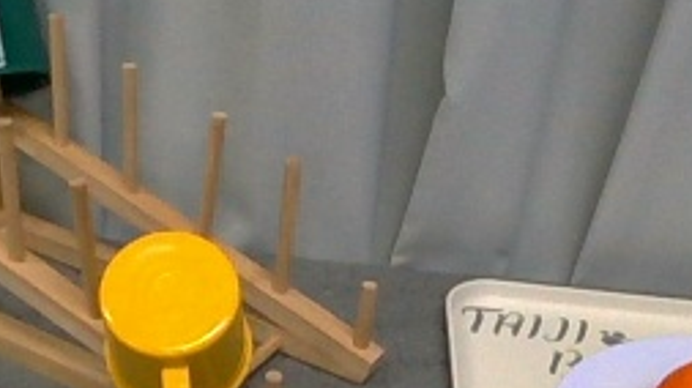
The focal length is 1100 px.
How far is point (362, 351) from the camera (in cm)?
64.4
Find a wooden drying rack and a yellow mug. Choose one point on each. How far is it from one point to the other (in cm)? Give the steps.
Wooden drying rack: pixel (1, 146), depth ≈ 67.6 cm
Yellow mug: pixel (170, 288), depth ≈ 51.6 cm
Difference in the image plane ≈ 15.1 cm
Depth difference = 67.6 - 51.6 = 16.0 cm
Distance = sqrt(difference in the image plane^2 + depth difference^2) = sqrt(15.1^2 + 16.0^2) = 22.0 cm
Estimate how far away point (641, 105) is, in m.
0.673
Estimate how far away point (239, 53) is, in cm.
69.7
